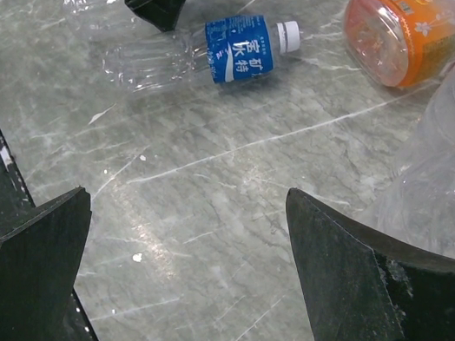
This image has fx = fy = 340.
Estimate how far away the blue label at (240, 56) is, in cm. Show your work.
True size ≈ 6.9 cm
Edges: (233, 16), (244, 78)
Apparent size = √((244 - 233)² + (78 - 16)²) = 63 px
Depth = focal length × true size / apparent size = 340 × 6.9 / 63 = 37.2 cm
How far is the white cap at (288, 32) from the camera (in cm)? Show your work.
True size ≈ 3.0 cm
Edges: (287, 21), (291, 52)
Apparent size = √((291 - 287)² + (52 - 21)²) = 31 px
Depth = focal length × true size / apparent size = 340 × 3.0 / 31 = 32.9 cm
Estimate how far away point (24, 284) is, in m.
0.095
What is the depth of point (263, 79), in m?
0.380
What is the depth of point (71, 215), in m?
0.128
